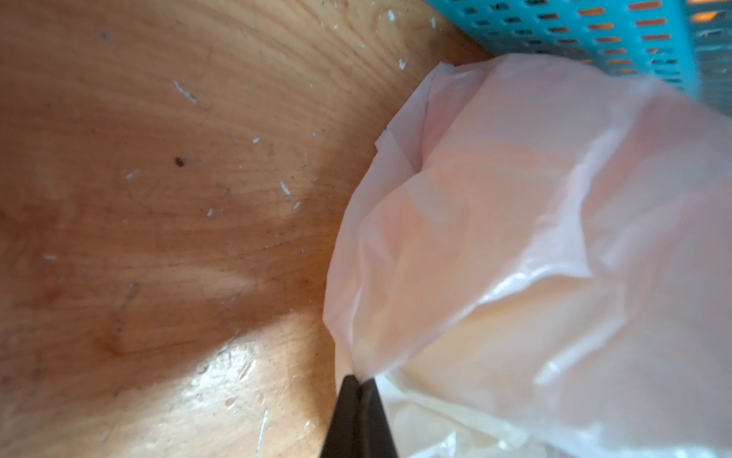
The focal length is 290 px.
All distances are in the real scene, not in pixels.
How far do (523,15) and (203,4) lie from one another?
0.359 ft

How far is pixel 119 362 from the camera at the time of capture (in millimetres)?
83

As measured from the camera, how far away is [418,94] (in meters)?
0.136

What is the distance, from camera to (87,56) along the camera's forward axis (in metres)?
0.068

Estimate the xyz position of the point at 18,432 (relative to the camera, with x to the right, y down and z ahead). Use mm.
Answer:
(-87, 48, 72)

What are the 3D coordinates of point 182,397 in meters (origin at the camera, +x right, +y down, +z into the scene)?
(-0.060, 0.051, 0.095)

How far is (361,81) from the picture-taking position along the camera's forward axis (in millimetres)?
117

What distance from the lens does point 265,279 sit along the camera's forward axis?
0.348 feet

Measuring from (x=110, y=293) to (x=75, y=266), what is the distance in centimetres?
1.0

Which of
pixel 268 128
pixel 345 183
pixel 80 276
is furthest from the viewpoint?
pixel 345 183

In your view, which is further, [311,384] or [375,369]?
[311,384]

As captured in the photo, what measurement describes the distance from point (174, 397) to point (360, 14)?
143 mm

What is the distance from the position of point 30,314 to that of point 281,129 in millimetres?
80

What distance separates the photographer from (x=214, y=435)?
0.104 m

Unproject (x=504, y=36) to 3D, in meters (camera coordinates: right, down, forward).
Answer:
(0.062, -0.081, 0.133)

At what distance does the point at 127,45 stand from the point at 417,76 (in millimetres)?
109

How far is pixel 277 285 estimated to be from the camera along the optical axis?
11.0 centimetres

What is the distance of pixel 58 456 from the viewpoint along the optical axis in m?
0.078

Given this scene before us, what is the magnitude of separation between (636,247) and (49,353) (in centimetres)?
15.0

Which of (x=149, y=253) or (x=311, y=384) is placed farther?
(x=311, y=384)

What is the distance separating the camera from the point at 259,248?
4.05 inches

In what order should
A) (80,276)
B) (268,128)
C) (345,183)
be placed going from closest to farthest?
(80,276) → (268,128) → (345,183)

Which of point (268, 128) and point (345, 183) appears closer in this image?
point (268, 128)
